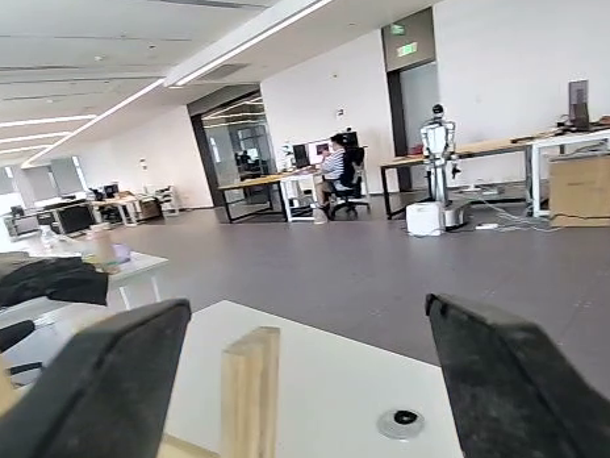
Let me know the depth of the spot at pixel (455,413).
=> About 83mm from the camera.
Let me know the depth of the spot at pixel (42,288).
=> About 1298mm from the camera.
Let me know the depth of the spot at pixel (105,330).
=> About 72mm from the camera.
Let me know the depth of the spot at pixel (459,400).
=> About 82mm from the camera.
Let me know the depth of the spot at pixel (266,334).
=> About 173mm from the camera.
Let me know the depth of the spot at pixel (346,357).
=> About 607mm from the camera.
